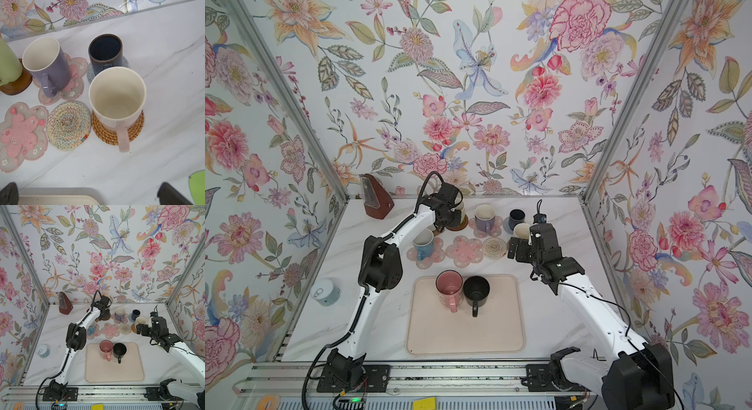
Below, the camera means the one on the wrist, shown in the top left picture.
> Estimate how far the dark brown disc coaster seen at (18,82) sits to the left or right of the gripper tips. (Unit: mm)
left by 181 mm
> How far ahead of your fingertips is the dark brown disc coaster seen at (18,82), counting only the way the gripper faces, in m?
0.318 m
